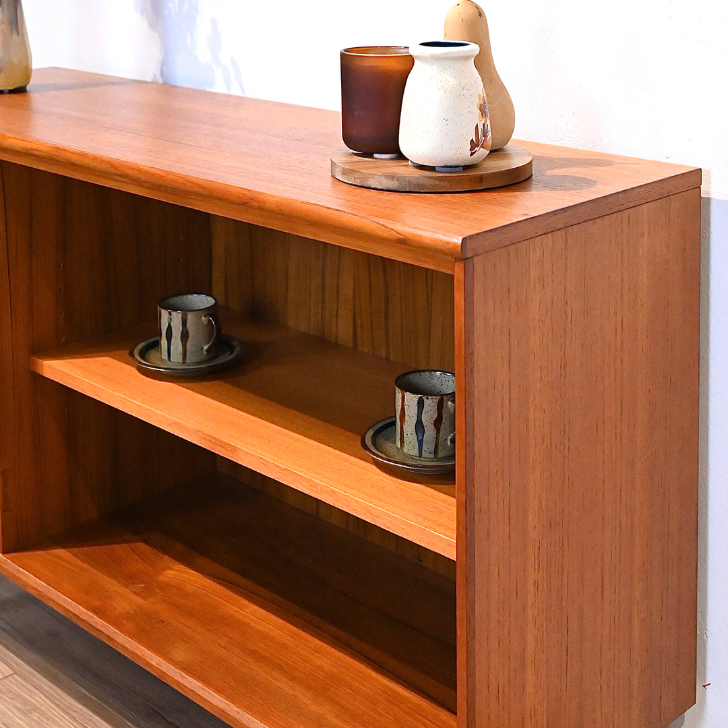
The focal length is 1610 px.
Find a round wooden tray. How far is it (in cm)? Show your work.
Position in the image: (430, 178)
Edge pixels: (331, 172), (532, 171)
Apparent span = sqrt((532 - 331)^2 + (172 - 171)^2) = 201 px
Actual span ≈ 20.4 cm
Depth = focal length * actual span / apparent span = 1610 * 20.4 / 201 = 163.4 cm
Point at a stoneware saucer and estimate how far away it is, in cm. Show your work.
Position in the image: (199, 369)
Edge pixels: (133, 360), (239, 355)
Apparent span = sqrt((239 - 133)^2 + (360 - 355)^2) = 106 px
Actual span ≈ 13.6 cm
Depth = focal length * actual span / apparent span = 1610 * 13.6 / 106 = 206.6 cm
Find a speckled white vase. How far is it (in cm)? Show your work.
Position in the image: (445, 108)
Edge pixels: (443, 41), (445, 169)
Apparent span = sqrt((445 - 443)^2 + (169 - 41)^2) = 128 px
Actual span ≈ 12.8 cm
Depth = focal length * actual span / apparent span = 1610 * 12.8 / 128 = 161.0 cm
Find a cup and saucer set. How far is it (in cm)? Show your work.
Position in the image: (418, 426)
Edge pixels: (400, 475), (437, 369)
Apparent span = sqrt((437 - 400)^2 + (475 - 369)^2) = 112 px
Actual span ≈ 12.2 cm
Depth = focal length * actual span / apparent span = 1610 * 12.2 / 112 = 175.4 cm
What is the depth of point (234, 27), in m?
2.186
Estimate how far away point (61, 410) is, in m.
2.178
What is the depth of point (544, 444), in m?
1.578
